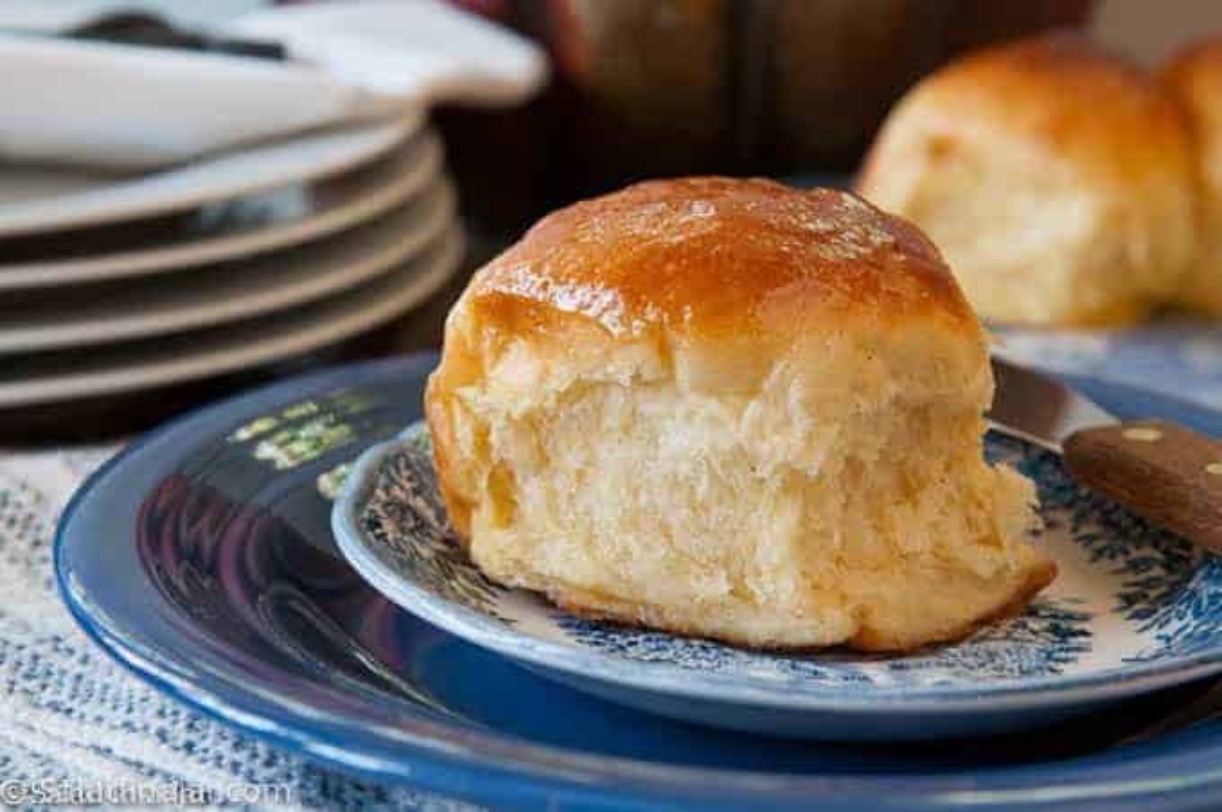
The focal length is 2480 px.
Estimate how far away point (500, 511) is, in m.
0.33
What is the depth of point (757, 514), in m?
0.32
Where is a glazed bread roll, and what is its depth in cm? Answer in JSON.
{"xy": [734, 421], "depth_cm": 31.2}
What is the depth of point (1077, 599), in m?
0.34
